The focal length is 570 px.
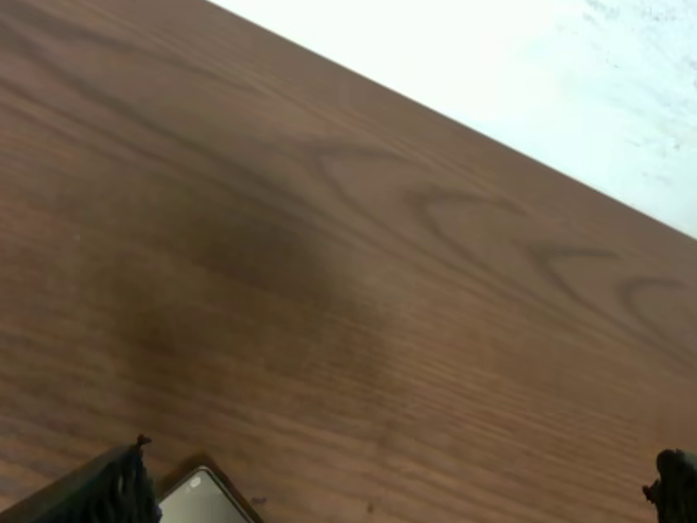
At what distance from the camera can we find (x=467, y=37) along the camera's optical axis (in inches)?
16.54

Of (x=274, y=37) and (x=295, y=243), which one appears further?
(x=274, y=37)

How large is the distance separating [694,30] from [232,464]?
0.411 metres

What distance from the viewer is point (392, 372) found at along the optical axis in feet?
1.166

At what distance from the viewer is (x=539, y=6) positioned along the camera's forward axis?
0.387 metres

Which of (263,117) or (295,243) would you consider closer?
(295,243)

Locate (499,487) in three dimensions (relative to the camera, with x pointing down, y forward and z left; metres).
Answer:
(0.143, 0.344, -0.095)

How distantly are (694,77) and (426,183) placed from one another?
22.0 centimetres

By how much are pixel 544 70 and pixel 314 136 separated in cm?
18.5

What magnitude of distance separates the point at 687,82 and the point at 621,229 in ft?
0.477

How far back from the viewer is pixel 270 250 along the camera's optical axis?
0.365 m

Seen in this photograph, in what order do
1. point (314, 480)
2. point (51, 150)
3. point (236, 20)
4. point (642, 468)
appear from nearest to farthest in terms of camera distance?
point (314, 480), point (51, 150), point (642, 468), point (236, 20)

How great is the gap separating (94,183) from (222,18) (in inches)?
6.87

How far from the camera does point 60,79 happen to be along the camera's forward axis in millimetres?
370

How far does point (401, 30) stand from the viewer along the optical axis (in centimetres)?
42.9

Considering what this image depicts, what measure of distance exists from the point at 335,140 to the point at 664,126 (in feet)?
0.893

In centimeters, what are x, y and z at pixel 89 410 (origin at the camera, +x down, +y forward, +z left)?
(7.3, 28.9, 12.5)

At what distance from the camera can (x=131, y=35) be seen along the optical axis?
1.325 ft

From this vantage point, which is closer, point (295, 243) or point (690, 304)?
point (295, 243)

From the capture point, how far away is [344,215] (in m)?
0.398

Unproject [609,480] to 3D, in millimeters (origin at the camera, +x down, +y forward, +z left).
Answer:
(155, 374, -183)

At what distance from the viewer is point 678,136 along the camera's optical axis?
0.450 meters

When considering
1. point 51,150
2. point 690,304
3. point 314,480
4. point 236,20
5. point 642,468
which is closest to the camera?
point 314,480
